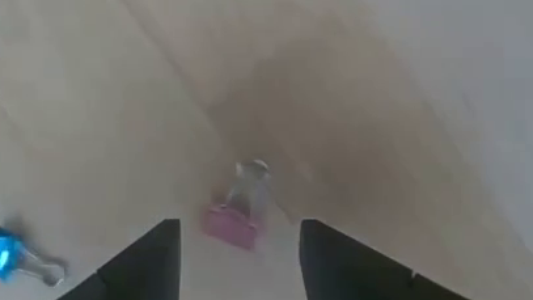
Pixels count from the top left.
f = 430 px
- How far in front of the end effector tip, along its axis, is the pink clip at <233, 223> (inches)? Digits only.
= 0.3
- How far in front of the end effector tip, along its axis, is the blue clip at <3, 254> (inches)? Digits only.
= 0.4
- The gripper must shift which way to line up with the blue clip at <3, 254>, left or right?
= left
